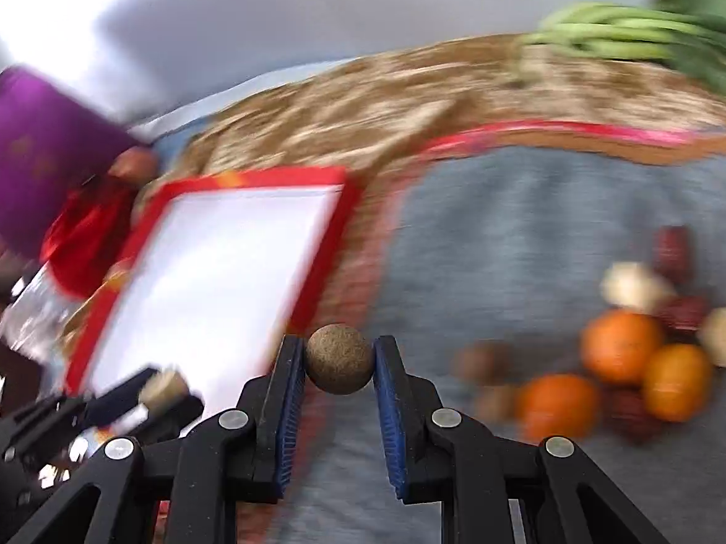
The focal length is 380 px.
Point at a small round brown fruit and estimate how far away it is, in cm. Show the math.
Pixel: (338, 358)
Endpoints: (339, 324), (339, 395)
Size in pixels = 395 - 324 = 71 px
True size ~ 2.2 cm
Depth = focal length * true size / size in pixels = 380 * 2.2 / 71 = 11.8 cm
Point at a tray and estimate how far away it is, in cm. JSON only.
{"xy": [327, 249], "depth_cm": 23.4}
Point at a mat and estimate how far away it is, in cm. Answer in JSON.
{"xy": [512, 218], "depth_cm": 18.7}
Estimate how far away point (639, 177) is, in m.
0.152
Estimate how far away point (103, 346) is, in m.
0.347
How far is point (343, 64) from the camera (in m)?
0.339
